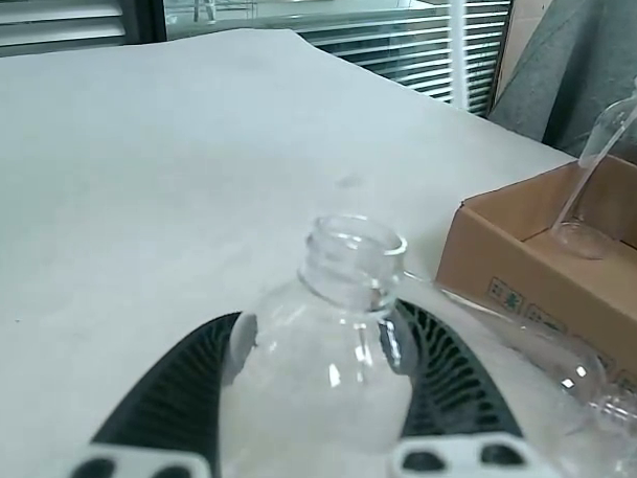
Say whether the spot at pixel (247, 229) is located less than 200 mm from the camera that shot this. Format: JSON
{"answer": false}
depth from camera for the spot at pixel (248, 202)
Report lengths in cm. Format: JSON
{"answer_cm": 35.9}
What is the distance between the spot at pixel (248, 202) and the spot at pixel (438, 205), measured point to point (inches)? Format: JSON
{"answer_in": 5.9}
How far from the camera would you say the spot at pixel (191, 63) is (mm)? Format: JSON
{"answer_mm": 580}
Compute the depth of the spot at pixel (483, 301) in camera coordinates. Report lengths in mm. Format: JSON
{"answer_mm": 259}
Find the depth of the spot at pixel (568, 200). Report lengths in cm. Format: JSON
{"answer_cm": 33.8}
